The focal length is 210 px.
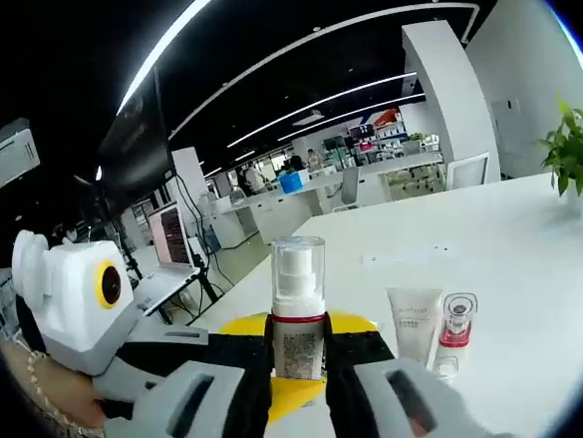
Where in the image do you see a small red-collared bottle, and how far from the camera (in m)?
(453,325), 0.144 m

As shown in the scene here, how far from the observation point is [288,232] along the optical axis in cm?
304.6

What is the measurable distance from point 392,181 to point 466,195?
11.747 feet

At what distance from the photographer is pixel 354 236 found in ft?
2.668

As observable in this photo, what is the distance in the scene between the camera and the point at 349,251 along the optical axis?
705 mm

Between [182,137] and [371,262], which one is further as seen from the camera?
[182,137]

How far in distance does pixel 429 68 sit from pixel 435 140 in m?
2.687

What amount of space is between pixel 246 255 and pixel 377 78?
14.701 ft

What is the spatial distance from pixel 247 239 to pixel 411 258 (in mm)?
3752

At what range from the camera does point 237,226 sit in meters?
3.935

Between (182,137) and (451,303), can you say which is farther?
(182,137)

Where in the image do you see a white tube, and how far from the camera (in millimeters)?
(415,323), 177 millimeters

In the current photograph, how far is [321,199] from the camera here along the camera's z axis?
3.096 meters

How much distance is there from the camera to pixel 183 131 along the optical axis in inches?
144.73

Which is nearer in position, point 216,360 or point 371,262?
point 216,360

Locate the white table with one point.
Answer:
(520,250)

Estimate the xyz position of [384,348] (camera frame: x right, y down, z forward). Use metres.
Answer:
(0.036, 0.051, 0.066)

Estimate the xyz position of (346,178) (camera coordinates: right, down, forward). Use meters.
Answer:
(0.607, -0.456, 2.252)

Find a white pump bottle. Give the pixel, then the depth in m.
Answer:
[299, 310], 0.100 m

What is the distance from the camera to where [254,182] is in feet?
15.456

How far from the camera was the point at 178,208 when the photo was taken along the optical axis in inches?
23.92
